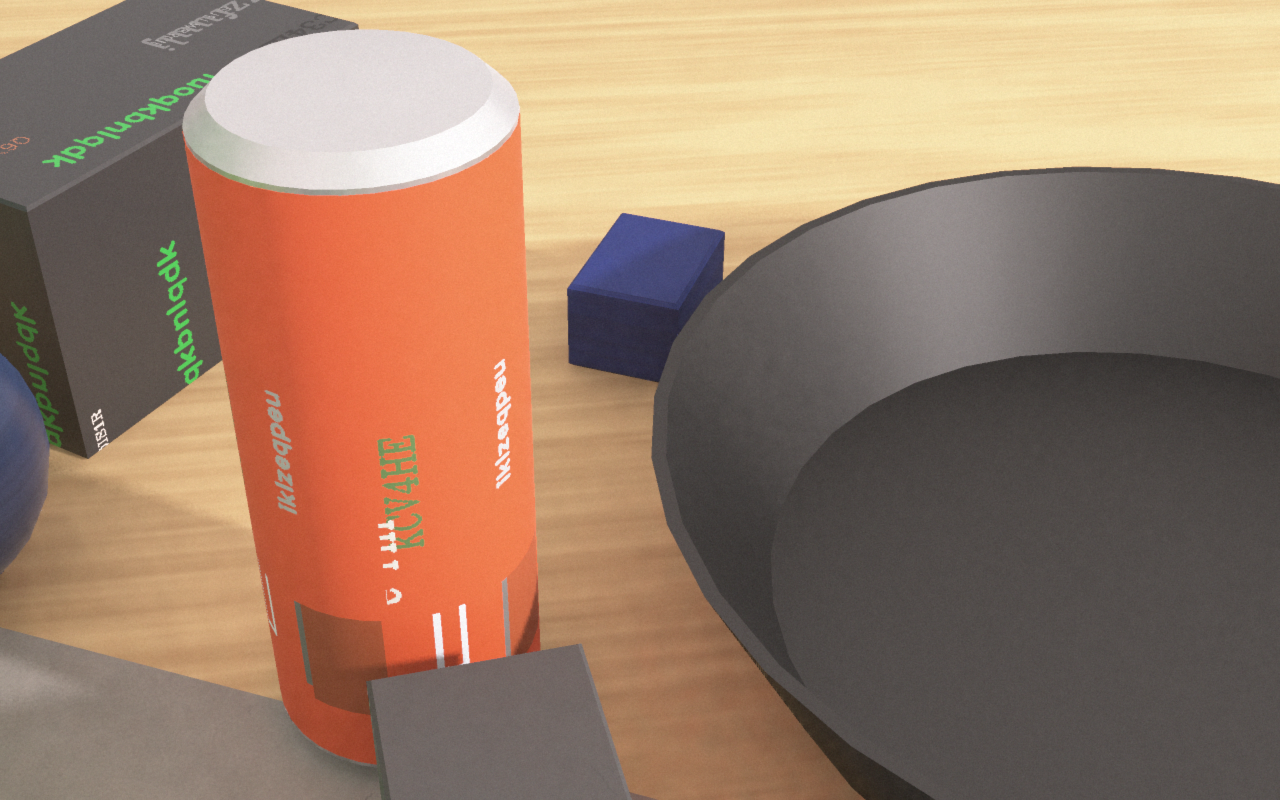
which is nearer, the block @ (640, 293) or the can @ (373, 357)
Answer:
The can.
At what distance from the camera does the spot at pixel (669, 151) appear?
Answer:
527 millimeters.
Compute the depth of the spot at pixel (687, 207) in camera coordinates.
Answer:
496 millimeters.
If I'm looking through this camera, how far away is the spot at pixel (540, 545)?
Answer:
368 millimeters.
Guess how far the spot at pixel (254, 276) is from the lens.
Answer:
247 millimeters.
Now find how far the block @ (640, 293) is from the spot at pixel (540, 545).
Answer:
76 millimeters.
Depth check: which is nearer the camera, the spot at pixel (513, 10) or the spot at pixel (290, 413)?
Answer:
The spot at pixel (290, 413).
